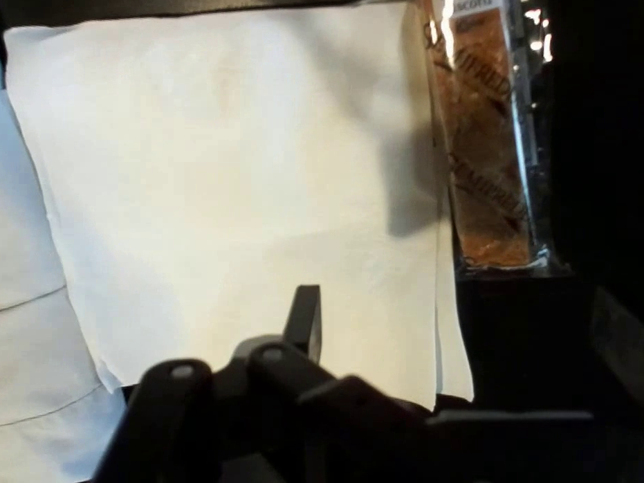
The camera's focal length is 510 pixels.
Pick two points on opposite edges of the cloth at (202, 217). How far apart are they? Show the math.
True size ≈ 16.7 cm
Edges: (51, 227), (436, 203)
Size in the image = √((436 - 51)² + (227 - 203)²) = 386 px
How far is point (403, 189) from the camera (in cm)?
19.7
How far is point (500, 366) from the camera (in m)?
0.23
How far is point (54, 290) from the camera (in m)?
0.23
